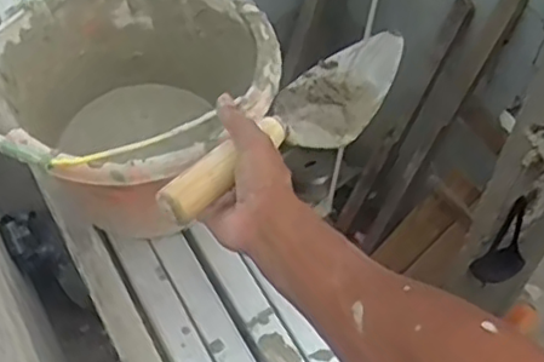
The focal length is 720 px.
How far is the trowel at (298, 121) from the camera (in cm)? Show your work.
Endpoints: (177, 223), (403, 45)
True size ≈ 25.5 cm
Size in the image = √((403 - 177)² + (223 - 45)²) = 288 px
Depth = focal length × true size / size in the image = 720 × 25.5 / 288 = 63.8 cm
